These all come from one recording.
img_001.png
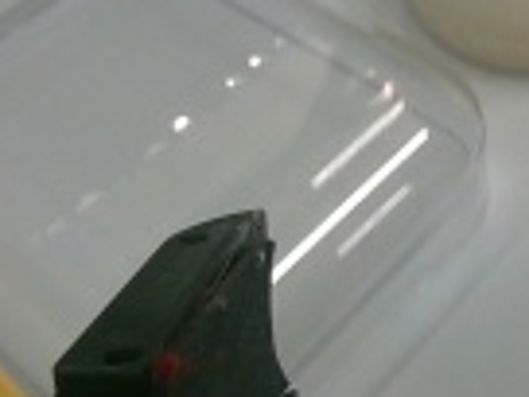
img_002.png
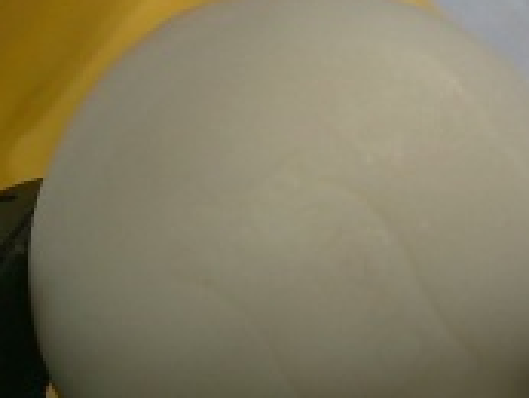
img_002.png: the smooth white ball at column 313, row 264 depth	2.7 inches
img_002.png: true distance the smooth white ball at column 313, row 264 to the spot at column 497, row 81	1.1 inches
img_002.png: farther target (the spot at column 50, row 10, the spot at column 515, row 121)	The spot at column 50, row 10
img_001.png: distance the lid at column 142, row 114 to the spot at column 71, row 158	0.7 inches
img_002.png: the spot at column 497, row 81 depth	2.9 inches
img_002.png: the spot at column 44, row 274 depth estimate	3.1 inches
